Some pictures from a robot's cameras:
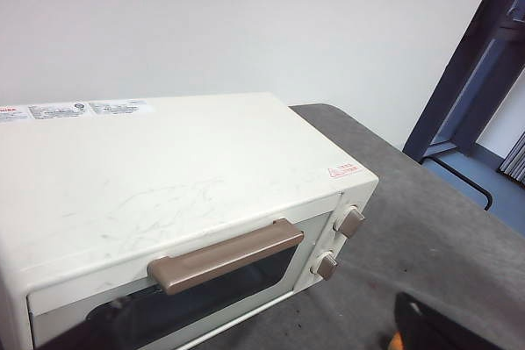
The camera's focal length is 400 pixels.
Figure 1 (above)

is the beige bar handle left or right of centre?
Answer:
left
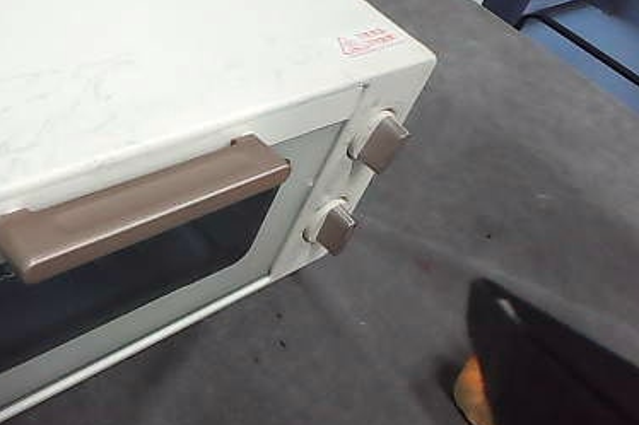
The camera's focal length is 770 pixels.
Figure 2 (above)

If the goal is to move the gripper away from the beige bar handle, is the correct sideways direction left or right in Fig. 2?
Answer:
right
